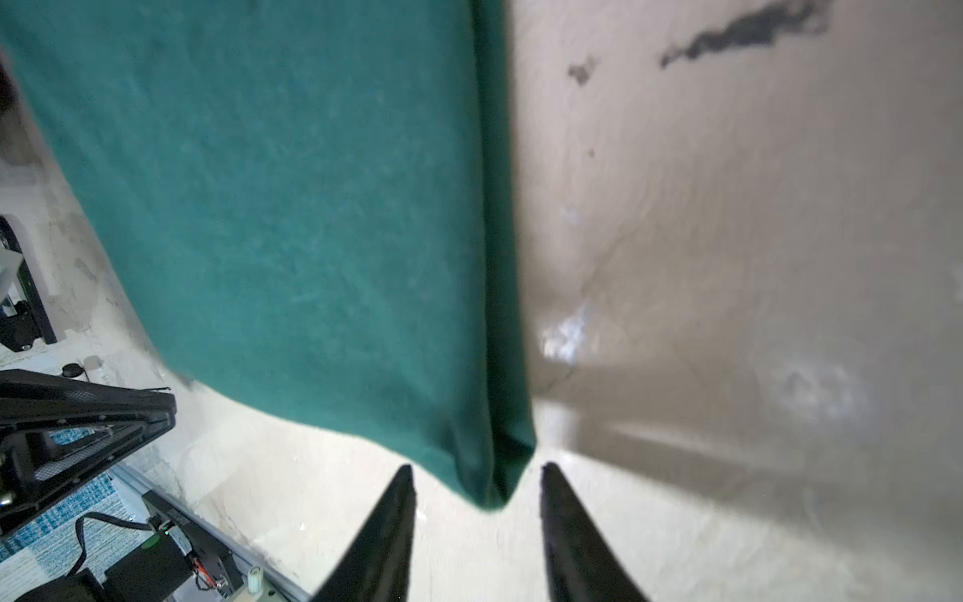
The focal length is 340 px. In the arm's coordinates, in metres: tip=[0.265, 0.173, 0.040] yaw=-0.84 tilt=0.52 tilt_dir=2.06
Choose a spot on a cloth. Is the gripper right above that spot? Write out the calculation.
Cloth: at (279, 145)
Going straight down, the gripper lands at: (489, 462)
Offset right in the image ~ -0.055 m
Offset up in the image ~ 0.084 m
Image right, in the arm's axes = (cos(yaw), sin(yaw)) = (cos(-0.84), sin(-0.84)) = (0.667, -0.745)
Image up, in the arm's axes = (-sin(yaw), cos(yaw)) = (0.745, 0.667)
Move = offset right * image right + offset up * image up = -0.055 * (0.667, -0.745) + 0.084 * (0.745, 0.667) = (0.026, 0.097) m
Target = tip + move = (0.265, 0.173) + (0.026, 0.097) = (0.291, 0.270) m
Length of the move = sqrt(0.026**2 + 0.097**2) = 0.100 m
Lined up (within 0.02 m)? 0.100 >= 0.02, so no
